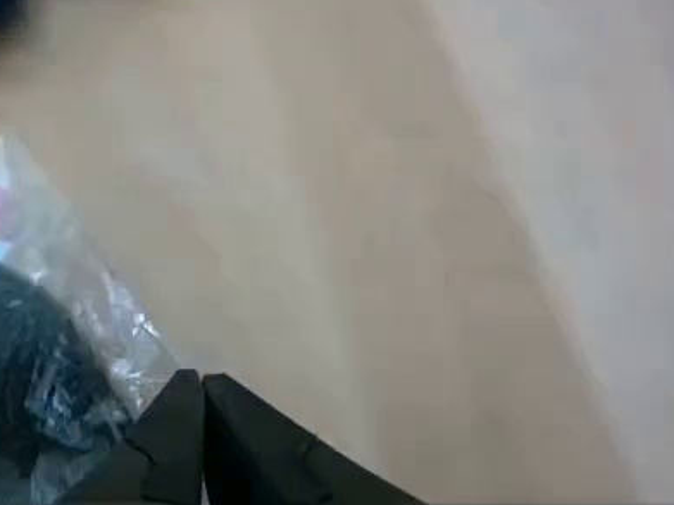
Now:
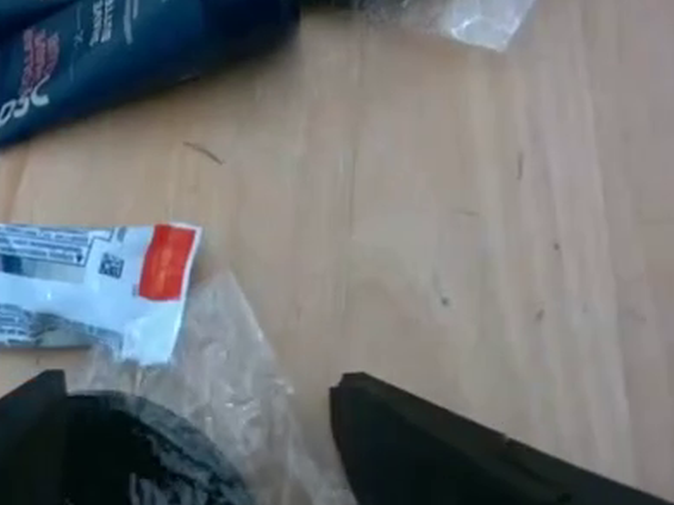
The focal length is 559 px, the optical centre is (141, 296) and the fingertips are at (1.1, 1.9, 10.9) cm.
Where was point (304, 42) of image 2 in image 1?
[34, 2]
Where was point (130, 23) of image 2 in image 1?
out of view
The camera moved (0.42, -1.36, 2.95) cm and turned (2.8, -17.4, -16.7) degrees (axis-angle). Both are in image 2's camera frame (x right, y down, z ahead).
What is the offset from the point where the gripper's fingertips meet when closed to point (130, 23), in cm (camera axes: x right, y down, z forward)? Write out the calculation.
In image 1: out of view, so can't triangulate
Estimated depth ~ 14.7 cm
Right of the camera = (x - centre x) * depth / focal length = (130 - 141) * 14.7 / 559 = -0.3 cm
Down from the camera = (y - centre y) * depth / focal length = (23 - 296) * 14.7 / 559 = -7.2 cm
Offset = (right, down, depth) - fingertips = (-0.3, -7.2, 14.7) - (1.1, 1.9, 10.9) = (-1.4, -9.1, 3.8) cm
If I closed now, would that point be between the fingertips? no
